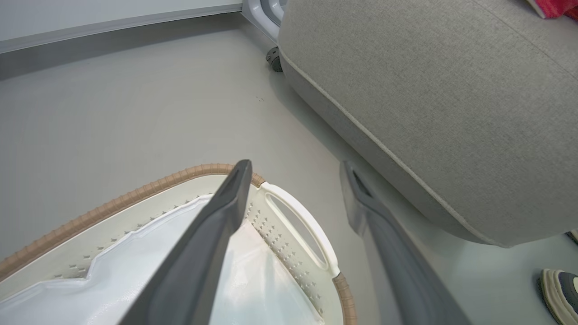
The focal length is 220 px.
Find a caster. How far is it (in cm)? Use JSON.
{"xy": [269, 57], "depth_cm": 56.2}
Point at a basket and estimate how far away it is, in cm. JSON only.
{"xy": [59, 255], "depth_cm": 17.0}
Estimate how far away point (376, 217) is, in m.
0.075
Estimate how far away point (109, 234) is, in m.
0.197
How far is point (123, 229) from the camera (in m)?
0.207
